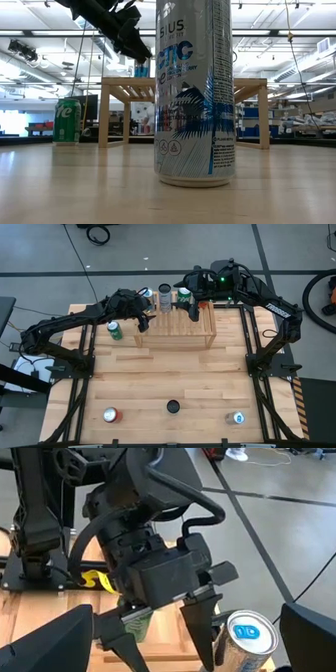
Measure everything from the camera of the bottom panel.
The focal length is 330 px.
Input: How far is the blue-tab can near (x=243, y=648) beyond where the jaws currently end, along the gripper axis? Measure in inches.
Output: 6 inches in the pointing direction.
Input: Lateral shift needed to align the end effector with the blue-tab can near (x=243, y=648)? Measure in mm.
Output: Looks like 67 millimetres right.
